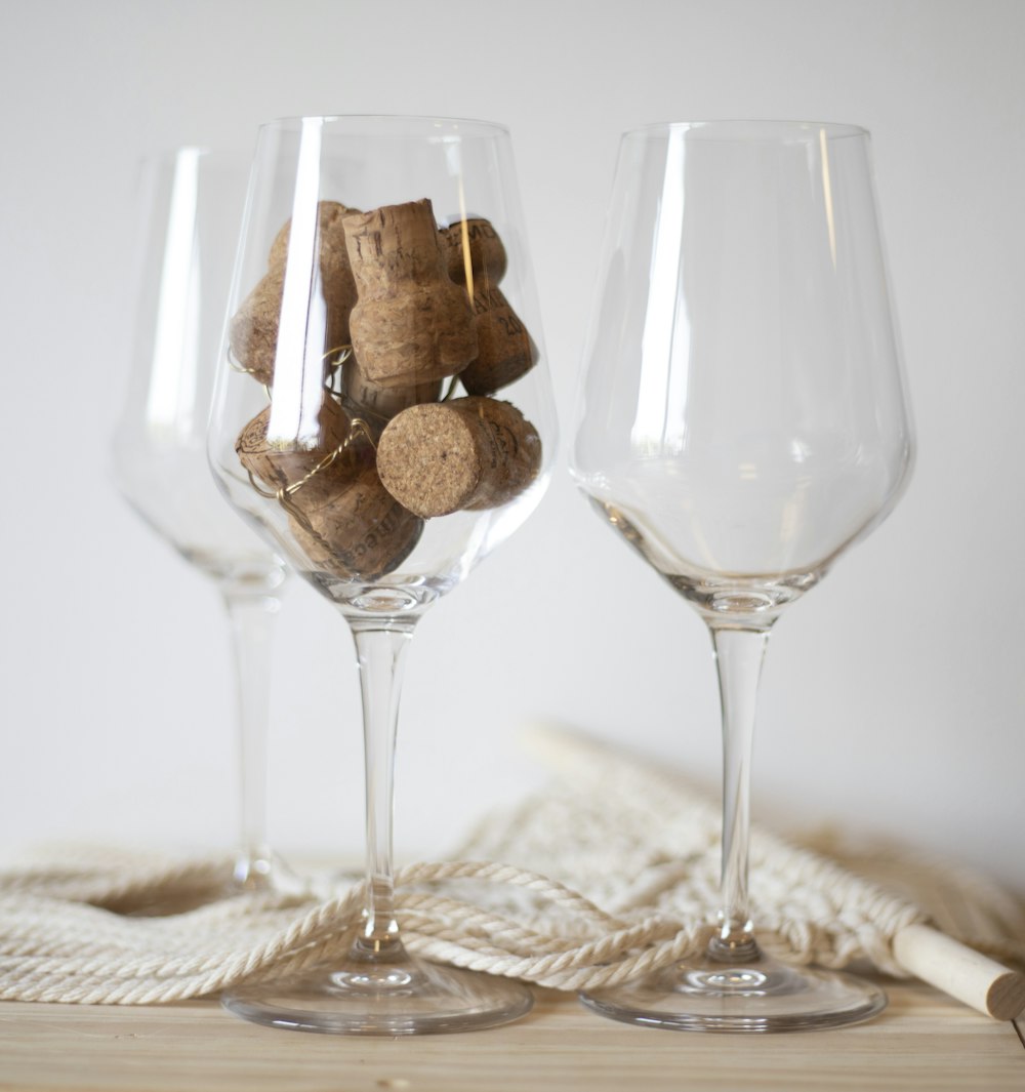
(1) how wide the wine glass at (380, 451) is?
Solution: 0.085 m
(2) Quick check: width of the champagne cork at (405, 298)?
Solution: 0.026 m
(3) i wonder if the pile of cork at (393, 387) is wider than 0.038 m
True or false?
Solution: true
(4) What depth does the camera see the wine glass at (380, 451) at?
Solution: 0.547 m
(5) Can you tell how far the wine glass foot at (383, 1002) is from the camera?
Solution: 0.565 m
